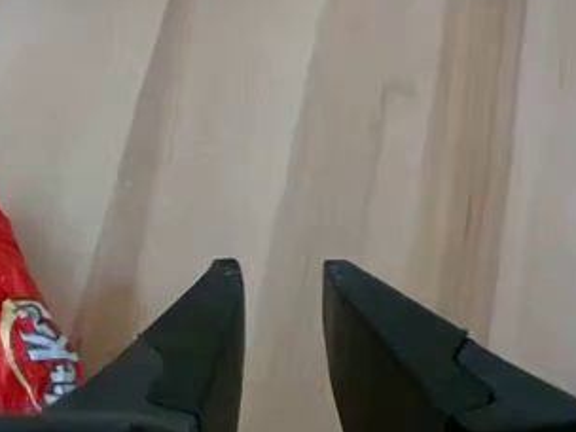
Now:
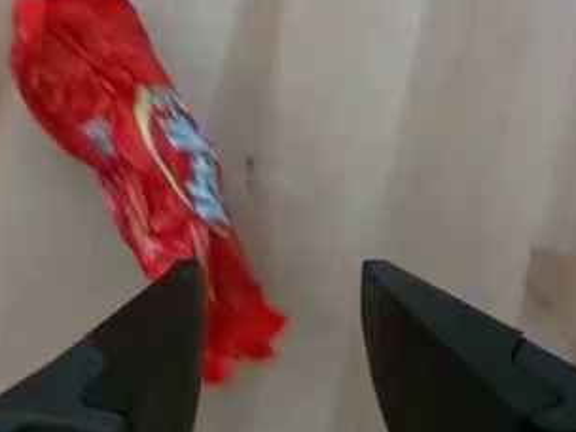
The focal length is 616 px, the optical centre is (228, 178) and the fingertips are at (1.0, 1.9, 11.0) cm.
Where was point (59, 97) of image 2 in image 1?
out of view
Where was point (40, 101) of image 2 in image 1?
out of view
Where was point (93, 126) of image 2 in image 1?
out of view
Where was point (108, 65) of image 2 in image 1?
out of view
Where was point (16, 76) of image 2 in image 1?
out of view
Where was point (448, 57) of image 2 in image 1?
[299, 249]
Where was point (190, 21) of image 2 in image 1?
[60, 224]
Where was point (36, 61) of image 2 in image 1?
out of view
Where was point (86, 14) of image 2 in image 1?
out of view
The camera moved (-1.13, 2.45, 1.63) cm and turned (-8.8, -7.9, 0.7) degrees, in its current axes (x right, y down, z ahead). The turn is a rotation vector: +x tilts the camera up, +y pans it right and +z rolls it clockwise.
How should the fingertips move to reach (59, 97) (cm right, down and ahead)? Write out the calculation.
Same point in image 1: out of view, so can't triangulate
Estimated depth ~ 12.3 cm
Right of the camera = (x - centre x) * depth / focal length = (59 - 228) * 12.3 / 616 = -3.4 cm
Down from the camera = (y - centre y) * depth / focal length = (97 - 178) * 12.3 / 616 = -1.6 cm
Offset = (right, down, depth) - fingertips = (-3.4, -1.6, 12.3) - (1.0, 1.9, 11.0) = (-4.4, -3.5, 1.3) cm
If I closed now, would that point be between the fingertips? no
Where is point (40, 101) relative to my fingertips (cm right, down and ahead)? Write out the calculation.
Same point in image 1: out of view, so can't triangulate
Estimated depth ~ 12.4 cm
Right of the camera = (x - centre x) * depth / focal length = (40 - 228) * 12.4 / 616 = -3.8 cm
Down from the camera = (y - centre y) * depth / focal length = (101 - 178) * 12.4 / 616 = -1.6 cm
Offset = (right, down, depth) - fingertips = (-3.8, -1.6, 12.4) - (1.0, 1.9, 11.0) = (-4.8, -3.5, 1.4) cm
If I closed now, would that point be between the fingertips? no
